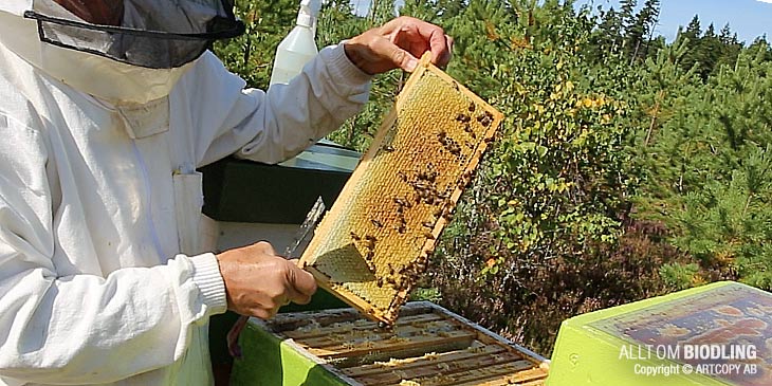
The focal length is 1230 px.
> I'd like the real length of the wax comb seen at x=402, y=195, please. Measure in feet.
1.1
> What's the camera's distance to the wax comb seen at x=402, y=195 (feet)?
5.5
